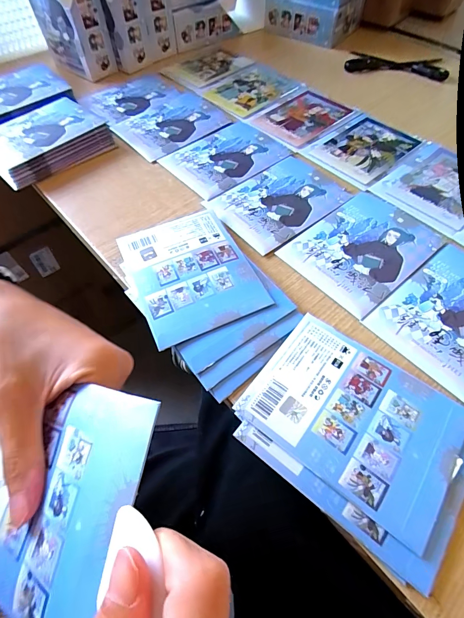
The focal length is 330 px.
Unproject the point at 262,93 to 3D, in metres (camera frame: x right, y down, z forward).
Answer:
(0.046, -0.331, 0.507)

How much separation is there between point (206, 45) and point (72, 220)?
46.9 centimetres

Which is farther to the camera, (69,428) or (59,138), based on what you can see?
(59,138)

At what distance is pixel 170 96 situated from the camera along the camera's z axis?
1.678ft

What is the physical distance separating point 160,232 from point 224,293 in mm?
107

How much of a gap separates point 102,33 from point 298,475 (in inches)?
26.15

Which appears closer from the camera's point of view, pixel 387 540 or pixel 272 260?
pixel 387 540

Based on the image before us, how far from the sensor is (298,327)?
28.7 cm

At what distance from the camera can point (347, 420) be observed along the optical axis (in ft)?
0.79

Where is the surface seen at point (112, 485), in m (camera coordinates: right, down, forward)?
(-0.051, 0.075, 0.141)

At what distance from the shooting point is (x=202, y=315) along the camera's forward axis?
11.43 inches

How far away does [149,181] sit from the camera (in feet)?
1.36

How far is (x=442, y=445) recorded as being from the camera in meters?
0.23

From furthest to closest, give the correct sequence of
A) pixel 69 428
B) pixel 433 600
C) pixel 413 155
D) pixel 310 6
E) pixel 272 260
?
1. pixel 310 6
2. pixel 413 155
3. pixel 272 260
4. pixel 433 600
5. pixel 69 428

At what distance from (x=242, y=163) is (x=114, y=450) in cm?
37.2

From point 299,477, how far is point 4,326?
0.21 meters

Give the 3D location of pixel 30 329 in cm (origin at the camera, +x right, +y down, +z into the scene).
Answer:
(-11.4, 1.2, 18.7)

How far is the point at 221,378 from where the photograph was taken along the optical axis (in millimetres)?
267

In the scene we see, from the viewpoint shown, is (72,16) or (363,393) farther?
(72,16)

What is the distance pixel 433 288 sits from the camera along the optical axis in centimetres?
30.8

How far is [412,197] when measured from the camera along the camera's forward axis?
376 millimetres

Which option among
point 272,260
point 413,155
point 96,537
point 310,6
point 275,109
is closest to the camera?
point 96,537

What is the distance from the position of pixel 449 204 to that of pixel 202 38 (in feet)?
1.74
